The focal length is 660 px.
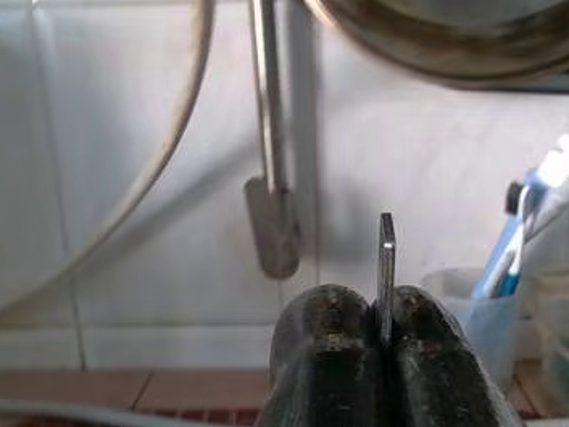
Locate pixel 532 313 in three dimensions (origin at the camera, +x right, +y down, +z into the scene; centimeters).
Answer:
(16.1, 6.4, 40.6)

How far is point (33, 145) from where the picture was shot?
470 mm

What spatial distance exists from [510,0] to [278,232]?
7.45 inches

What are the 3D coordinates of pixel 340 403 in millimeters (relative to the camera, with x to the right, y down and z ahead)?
(6, 20, 66)

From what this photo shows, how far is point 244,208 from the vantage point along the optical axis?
472mm

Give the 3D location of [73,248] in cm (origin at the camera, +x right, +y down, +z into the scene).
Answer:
(-15.5, 2.7, 48.5)

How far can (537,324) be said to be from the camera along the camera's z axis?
402mm

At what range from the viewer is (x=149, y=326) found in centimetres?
49.6

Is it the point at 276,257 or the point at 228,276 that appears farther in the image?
the point at 228,276

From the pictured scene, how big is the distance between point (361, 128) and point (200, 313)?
18.3 centimetres

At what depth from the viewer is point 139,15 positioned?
1.472ft

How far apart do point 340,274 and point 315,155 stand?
9.0cm

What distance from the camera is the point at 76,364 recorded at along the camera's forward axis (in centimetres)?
50.5

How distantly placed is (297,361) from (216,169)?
39.7 centimetres

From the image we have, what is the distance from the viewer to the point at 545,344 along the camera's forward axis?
1.307ft

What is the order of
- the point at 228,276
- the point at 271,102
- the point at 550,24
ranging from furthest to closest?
the point at 228,276 > the point at 271,102 > the point at 550,24

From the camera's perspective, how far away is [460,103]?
451 millimetres

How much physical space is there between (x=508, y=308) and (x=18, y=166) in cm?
35.4

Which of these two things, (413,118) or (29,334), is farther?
(29,334)

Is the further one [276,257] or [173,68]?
[173,68]

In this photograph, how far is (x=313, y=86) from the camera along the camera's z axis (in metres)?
0.452

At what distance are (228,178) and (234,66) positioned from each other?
0.250 feet

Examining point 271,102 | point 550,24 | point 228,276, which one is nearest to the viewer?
point 550,24
